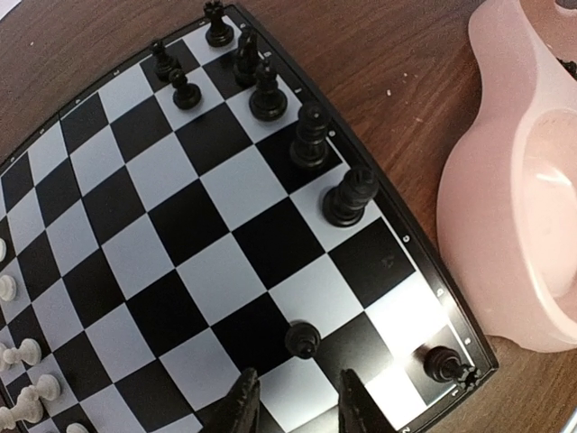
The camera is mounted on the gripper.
Can you tell how far the point at (371,173) is from the camera? I need it in cm.
About 9.8cm
Camera-to-point at (450,160) range? I need it in cm.
About 16.1cm
Where along the depth axis is the point at (355,339), counting from the camera? I need it in cm.
About 13.0cm
What's the distance between the point at (355,339) and the point at (279,337)? I need it in cm.
About 3.5cm
Could you work out the distance between the point at (310,142) and the point at (227,157)? I need it in cm.
About 4.7cm
More than 6.9cm between the camera and the point at (227,157)? Reply YES or NO.
YES
What's the range from the camera to the point at (279,337)? I need it in cm.
About 13.0cm
Estimate the distance between the camera and the point at (310,142). I need it in cm.
About 11.8cm
